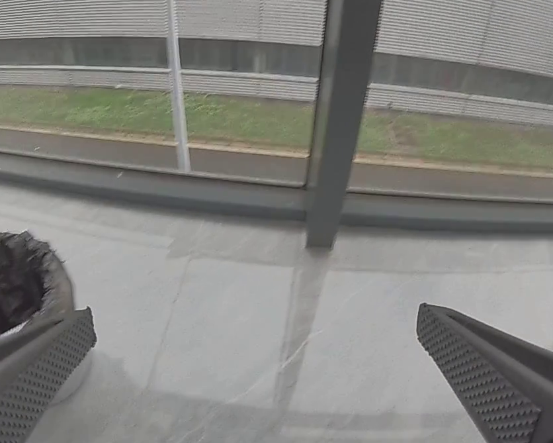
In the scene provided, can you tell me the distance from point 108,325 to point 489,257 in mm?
901

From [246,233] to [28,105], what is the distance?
0.702 meters

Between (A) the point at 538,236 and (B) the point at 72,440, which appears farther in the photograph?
(A) the point at 538,236

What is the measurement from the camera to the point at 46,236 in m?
0.777

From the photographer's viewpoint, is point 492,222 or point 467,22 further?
point 492,222

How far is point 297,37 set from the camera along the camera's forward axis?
2.081 ft

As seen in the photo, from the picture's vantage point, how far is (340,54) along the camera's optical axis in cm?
51.1

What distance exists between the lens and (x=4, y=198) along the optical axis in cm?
84.7

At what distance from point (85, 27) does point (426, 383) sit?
3.339 feet

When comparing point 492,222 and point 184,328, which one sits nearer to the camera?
point 184,328

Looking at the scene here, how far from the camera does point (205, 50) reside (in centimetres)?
66.2

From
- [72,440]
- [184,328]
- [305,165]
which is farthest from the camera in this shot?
[305,165]

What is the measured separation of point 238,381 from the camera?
0.605m

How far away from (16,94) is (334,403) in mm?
1057

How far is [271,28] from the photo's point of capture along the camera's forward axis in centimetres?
62.4

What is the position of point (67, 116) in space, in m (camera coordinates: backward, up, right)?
(-0.801, 0.261, -0.563)

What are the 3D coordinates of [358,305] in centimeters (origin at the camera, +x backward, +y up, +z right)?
(-73.3, -17.9, 17.2)

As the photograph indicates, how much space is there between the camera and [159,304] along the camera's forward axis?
696 millimetres

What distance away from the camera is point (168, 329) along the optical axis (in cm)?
66.2

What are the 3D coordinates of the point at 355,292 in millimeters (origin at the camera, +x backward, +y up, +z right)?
(-756, -155, 170)

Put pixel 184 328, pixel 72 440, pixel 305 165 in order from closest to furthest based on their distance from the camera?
pixel 72 440, pixel 184 328, pixel 305 165

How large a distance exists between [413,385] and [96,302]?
638 mm

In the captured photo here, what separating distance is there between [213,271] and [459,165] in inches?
26.10
